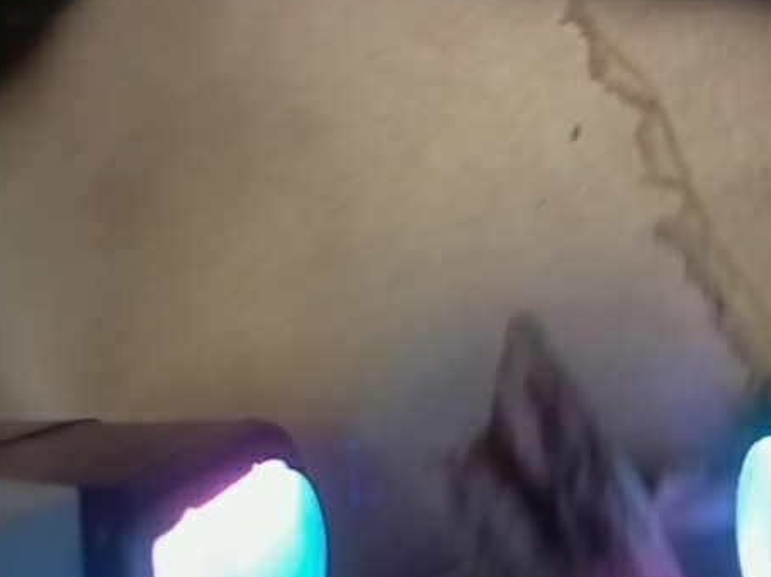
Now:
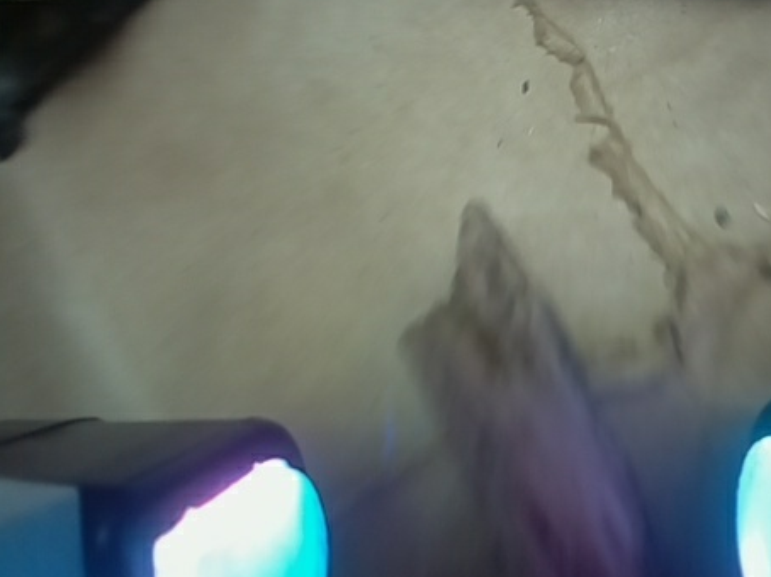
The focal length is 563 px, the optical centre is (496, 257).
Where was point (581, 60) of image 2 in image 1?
[653, 104]
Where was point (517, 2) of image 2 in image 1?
[566, 17]
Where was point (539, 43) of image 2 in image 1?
[595, 75]
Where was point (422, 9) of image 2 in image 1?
[438, 19]
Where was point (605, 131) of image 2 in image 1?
[679, 199]
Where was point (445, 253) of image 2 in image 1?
[469, 346]
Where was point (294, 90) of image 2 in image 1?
[270, 123]
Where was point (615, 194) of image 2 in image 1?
[688, 279]
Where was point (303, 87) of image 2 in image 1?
[281, 119]
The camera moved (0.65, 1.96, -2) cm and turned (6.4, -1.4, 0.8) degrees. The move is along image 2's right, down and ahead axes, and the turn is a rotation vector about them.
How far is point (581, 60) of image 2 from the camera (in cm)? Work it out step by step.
In image 1: (653, 104)
Lens distortion: small
With the camera's turn undone = (653, 104) rotated by (-6.4, 1.4, -0.8) degrees = (662, 167)
Parallax in y = 167 - 60 = 107 px
Pixels from centre = 167 - 257 = -90 px
Depth = (focal length * move down - pixels from centre * move ahead) / parallax = (563 * 1.96 - (-90) * (-2)) / 107 = (1103.48 - 180) / 107 = 923.48 / 107 = 8.6 cm
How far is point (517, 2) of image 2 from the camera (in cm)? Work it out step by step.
In image 1: (566, 17)
Lens distortion: small
With the camera's turn undone = (566, 17) rotated by (-6.4, 1.4, -0.8) degrees = (574, 87)
Parallax in y = 87 - 2 = 85 px
Pixels from centre = 87 - 257 = -170 px
Depth = (focal length * move down - pixels from centre * move ahead) / parallax = (563 * 1.96 - (-170) * (-2)) / 85 = (1103.48 - 340) / 85 = 763.48 / 85 = 9.0 cm
